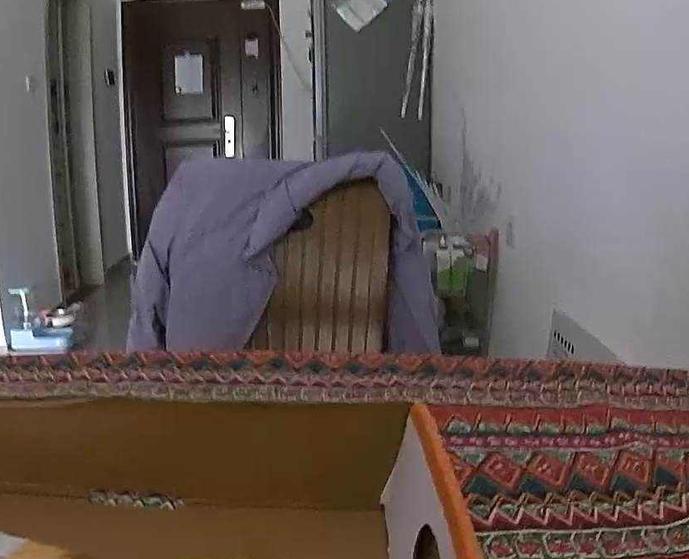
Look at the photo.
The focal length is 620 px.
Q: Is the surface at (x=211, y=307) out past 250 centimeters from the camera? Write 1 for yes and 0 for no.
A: 0
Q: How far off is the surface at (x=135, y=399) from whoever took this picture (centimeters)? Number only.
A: 33.0
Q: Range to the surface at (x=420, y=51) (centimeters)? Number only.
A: 290.1
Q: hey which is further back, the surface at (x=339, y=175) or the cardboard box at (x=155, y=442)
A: surface at (x=339, y=175)
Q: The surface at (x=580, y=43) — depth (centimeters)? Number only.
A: 133.3
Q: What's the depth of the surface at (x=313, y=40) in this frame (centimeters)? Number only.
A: 288.6
